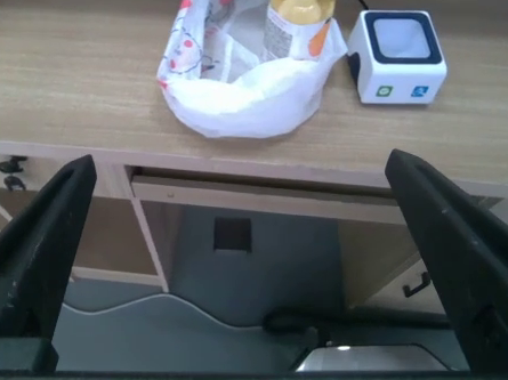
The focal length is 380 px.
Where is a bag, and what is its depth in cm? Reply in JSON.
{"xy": [235, 96], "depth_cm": 41.1}
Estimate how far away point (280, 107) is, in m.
0.417
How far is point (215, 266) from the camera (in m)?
1.114
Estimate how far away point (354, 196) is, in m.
0.520
